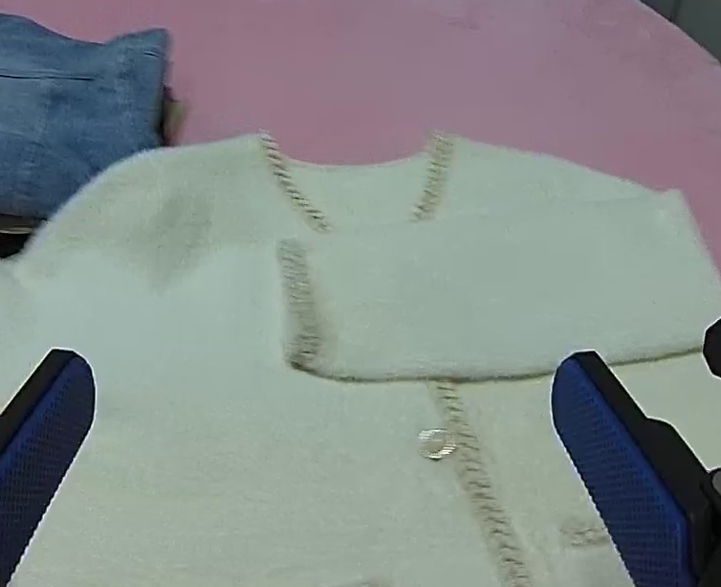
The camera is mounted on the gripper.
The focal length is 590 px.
Input: Check: the white fluffy cardigan at 225,390 nearer than 98 centimetres to camera? Return JSON.
Output: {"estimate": true}
Input: Which is further into the scene, the pink bed at 416,26 or the spot at 187,106? Return JSON.
Output: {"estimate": "pink bed at 416,26"}
Input: Report the depth value at the spot at 696,118. I need it in cm. Round it. Return JSON.
Output: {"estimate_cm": 69}
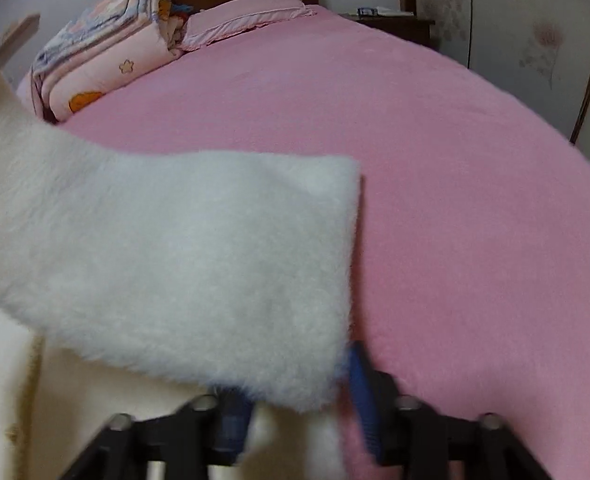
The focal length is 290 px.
Input: Check: the spot at 532,193 nearer than 13 centimetres to camera? Return JSON.
Output: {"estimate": false}
Input: Which is further into the scene, the spot at 433,253 or the spot at 417,185? Return JSON.
Output: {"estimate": "spot at 417,185"}
Input: Report the depth value at the spot at 321,310. I need it in cm. Round it. Return JSON.
Output: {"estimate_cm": 13}
